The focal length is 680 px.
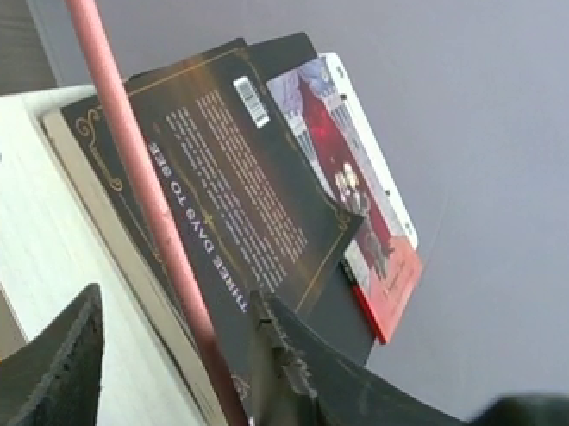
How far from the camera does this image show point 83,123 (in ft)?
0.83

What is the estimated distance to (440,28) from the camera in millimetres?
751

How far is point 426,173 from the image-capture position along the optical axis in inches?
30.47

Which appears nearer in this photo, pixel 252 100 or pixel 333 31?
pixel 252 100

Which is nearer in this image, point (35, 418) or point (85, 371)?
point (35, 418)

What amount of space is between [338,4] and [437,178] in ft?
0.74

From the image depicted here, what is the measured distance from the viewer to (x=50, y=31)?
2.814 ft

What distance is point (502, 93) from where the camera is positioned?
737 millimetres

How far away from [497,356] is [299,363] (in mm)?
719

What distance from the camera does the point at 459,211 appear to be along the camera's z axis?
0.77 m

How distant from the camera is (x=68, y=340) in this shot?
0.355 ft

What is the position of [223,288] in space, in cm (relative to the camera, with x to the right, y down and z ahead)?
(-2.7, 3.3, 29.8)

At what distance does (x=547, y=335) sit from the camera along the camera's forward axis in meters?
0.75

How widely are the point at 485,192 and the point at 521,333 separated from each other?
6.17 inches

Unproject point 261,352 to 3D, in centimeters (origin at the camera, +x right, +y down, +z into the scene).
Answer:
(-0.4, 2.5, 12.0)

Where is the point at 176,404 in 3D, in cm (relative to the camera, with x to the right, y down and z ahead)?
(-4.2, 7.5, 26.1)

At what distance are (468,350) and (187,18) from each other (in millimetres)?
523

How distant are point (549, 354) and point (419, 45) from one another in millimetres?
357

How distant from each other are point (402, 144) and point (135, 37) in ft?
1.24

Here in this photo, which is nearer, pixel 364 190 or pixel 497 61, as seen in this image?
pixel 364 190

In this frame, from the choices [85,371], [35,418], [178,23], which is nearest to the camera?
[35,418]

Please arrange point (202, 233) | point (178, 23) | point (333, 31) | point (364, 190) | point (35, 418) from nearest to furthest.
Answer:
1. point (35, 418)
2. point (202, 233)
3. point (364, 190)
4. point (333, 31)
5. point (178, 23)

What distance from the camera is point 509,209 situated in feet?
2.45
